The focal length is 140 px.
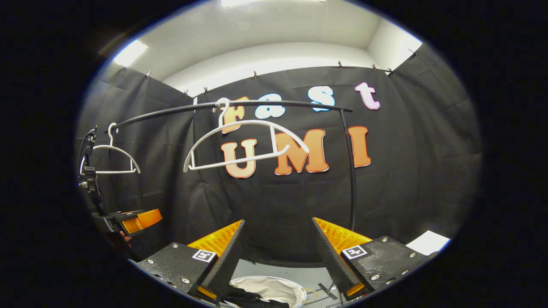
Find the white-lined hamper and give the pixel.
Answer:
[278, 288]

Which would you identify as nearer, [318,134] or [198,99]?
[318,134]

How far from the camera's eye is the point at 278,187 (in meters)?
0.931

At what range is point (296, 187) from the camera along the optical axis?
0.899 metres

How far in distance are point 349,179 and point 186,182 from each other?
49.23 inches

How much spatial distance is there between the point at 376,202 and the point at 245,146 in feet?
3.647

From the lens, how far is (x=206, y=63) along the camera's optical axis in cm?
125.3

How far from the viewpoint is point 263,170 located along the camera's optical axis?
97.6 centimetres

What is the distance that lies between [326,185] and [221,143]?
92.8 centimetres

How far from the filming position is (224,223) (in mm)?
987

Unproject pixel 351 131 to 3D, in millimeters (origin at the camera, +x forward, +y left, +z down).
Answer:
(836, -528, -201)

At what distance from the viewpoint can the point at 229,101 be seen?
1.041 ft

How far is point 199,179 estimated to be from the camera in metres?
1.049

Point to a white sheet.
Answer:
(428, 241)

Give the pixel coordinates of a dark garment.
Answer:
[248,299]

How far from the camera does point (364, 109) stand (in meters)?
0.820

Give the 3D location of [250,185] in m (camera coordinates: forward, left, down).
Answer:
(0.991, 0.187, 0.234)

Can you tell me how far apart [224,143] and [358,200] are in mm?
1169

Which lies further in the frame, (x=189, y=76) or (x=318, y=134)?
(x=189, y=76)
